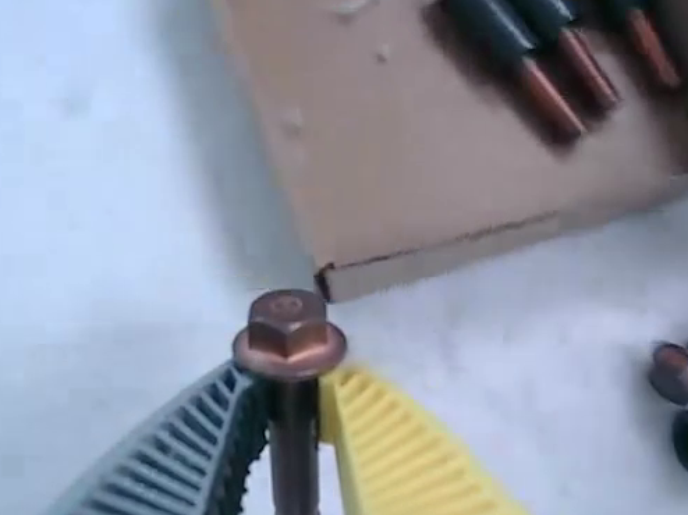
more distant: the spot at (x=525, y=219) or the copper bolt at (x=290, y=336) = the spot at (x=525, y=219)
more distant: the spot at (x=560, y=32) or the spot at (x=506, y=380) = the spot at (x=560, y=32)
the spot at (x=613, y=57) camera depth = 25.5 centimeters
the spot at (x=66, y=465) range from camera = 22.6 centimeters
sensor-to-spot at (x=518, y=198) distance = 23.9 centimeters
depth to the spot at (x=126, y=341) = 23.8 centimeters
